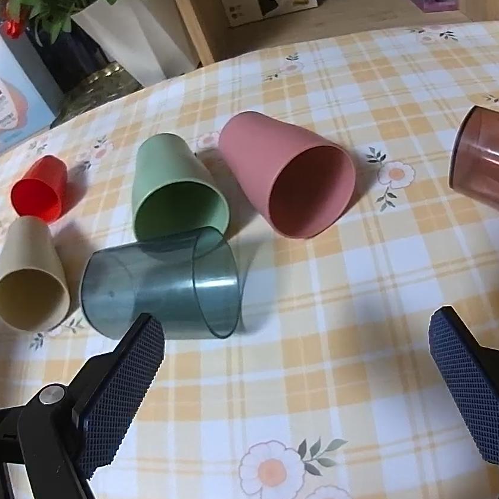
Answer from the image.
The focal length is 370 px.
Q1. Determine the physical width of the pink cup at (317, 168). (in millimetres) Tell me briefly.
A1. It measures about 62 mm.

Q2. How far into the scene is the green cup at (174, 195), counting from the camera in millimetres? Tell me briefly.
A2. I'd estimate 303 mm.

Q3. Need to know the nearer one: the pink cup at (317, 168) or the red cup at (39, 189). Tell me briefly.
A3. The pink cup is in front.

Q4. If I drew a straight line from the pink cup at (317, 168) to the green cup at (174, 195), how long would it be in millimetres? Tell me briefly.
A4. That's roughly 123 mm.

